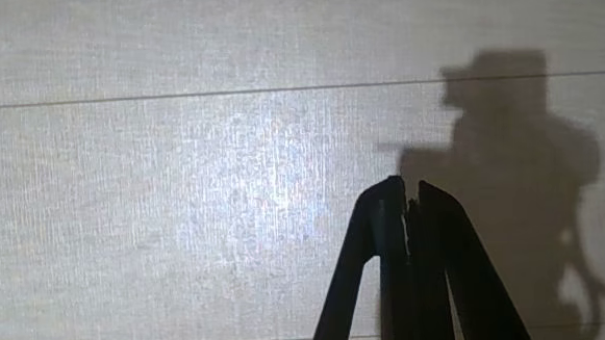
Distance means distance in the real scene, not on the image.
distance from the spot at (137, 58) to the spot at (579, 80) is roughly 13.5 inches
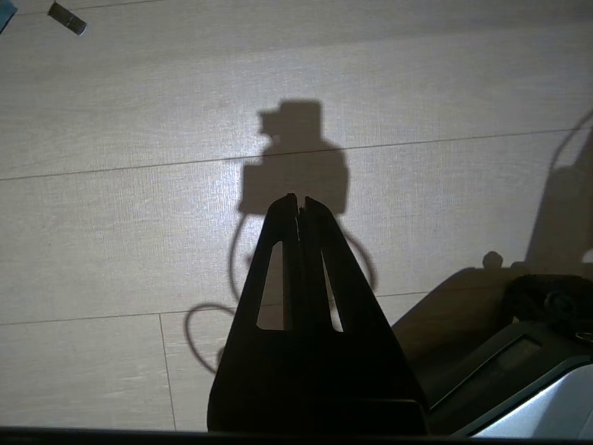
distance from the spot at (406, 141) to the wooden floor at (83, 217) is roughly 17.2 inches
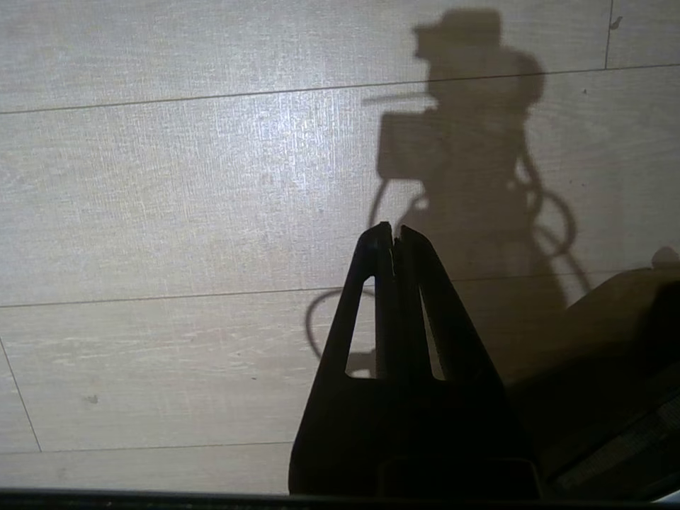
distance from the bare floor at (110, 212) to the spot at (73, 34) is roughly 6.5 inches
